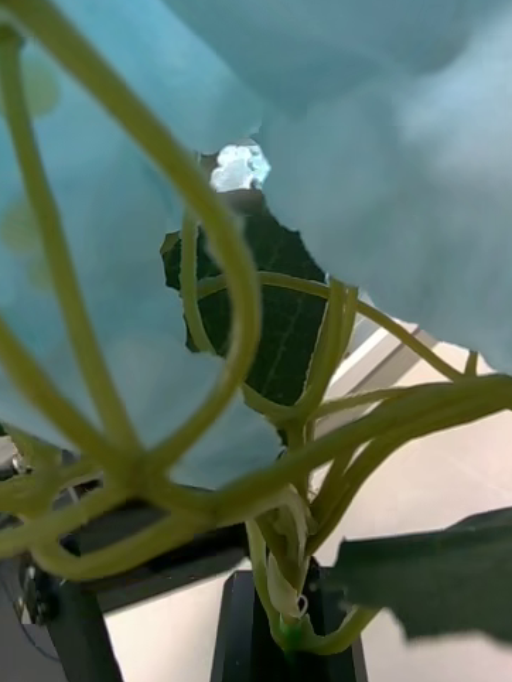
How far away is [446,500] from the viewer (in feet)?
1.415

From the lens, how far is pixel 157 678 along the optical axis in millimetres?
513

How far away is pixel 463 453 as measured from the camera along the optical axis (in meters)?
0.445

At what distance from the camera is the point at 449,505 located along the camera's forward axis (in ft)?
1.402

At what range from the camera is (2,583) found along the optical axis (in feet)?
6.971

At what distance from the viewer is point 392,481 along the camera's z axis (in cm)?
47.2

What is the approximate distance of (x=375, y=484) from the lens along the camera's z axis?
18.93 inches

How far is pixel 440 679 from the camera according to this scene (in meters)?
0.365

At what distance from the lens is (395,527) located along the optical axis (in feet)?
1.466
